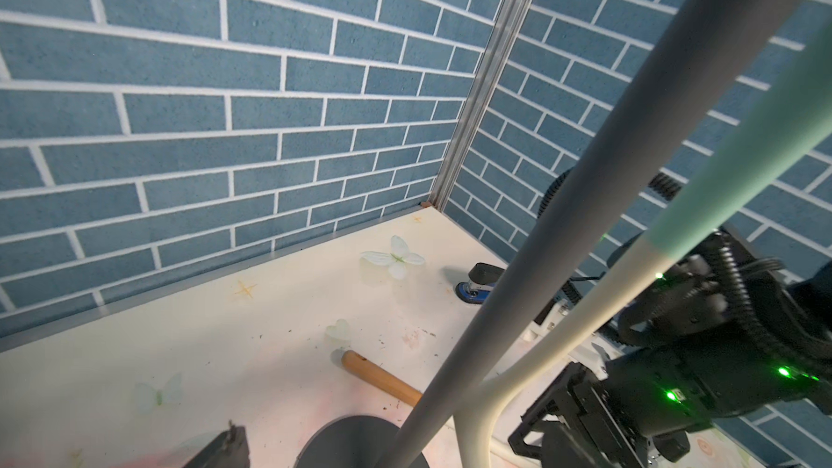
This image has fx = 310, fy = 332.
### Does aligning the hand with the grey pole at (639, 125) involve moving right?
yes

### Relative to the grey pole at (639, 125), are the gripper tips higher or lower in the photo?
lower

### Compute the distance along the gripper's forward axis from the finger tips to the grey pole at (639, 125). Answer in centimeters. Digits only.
2.4

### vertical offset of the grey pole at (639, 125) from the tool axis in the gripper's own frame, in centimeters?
up by 8.0

